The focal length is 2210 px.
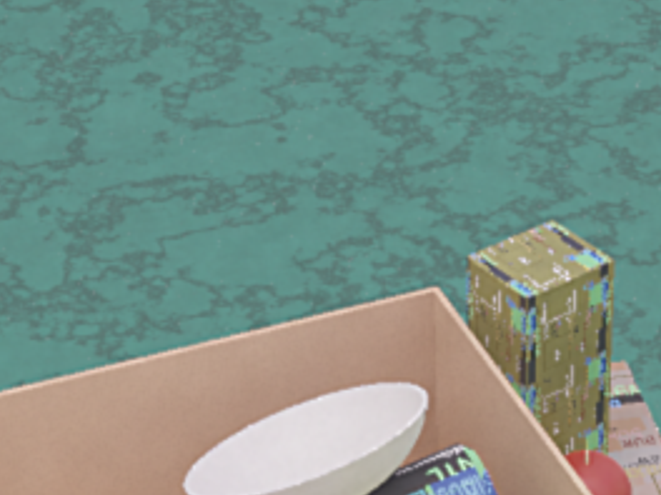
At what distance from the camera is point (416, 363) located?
5.301 ft

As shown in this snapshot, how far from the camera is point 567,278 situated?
154.5 cm

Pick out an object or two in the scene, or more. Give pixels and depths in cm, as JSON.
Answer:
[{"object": "bowl", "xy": [311, 451], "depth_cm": 151.0}]

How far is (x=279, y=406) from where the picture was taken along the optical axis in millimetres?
1592

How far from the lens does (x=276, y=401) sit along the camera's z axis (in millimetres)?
1589
